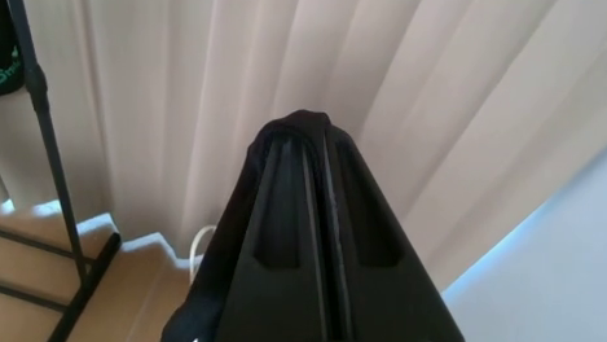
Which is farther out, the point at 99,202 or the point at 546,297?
point at 99,202
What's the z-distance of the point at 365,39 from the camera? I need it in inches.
30.2
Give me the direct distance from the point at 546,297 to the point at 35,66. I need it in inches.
40.8
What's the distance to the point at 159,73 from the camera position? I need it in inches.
38.3
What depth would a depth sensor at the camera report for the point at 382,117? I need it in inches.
34.7
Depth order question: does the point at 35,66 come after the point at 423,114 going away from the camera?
no
